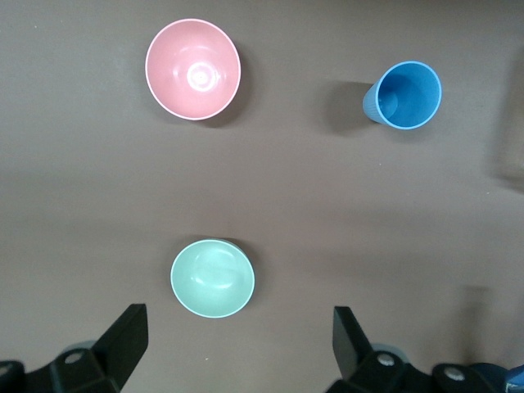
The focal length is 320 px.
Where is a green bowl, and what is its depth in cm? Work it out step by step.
Pixel: (213, 277)
Edges: (170, 278), (255, 278)
Size in pixels = 255 - 170 = 85 px
Actual size ≈ 13.9 cm
Depth = focal length · actual size / size in pixels = 320 · 13.9 / 85 = 52.3 cm
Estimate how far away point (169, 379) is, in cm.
61.0
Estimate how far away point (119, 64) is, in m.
0.50
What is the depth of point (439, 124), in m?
0.50
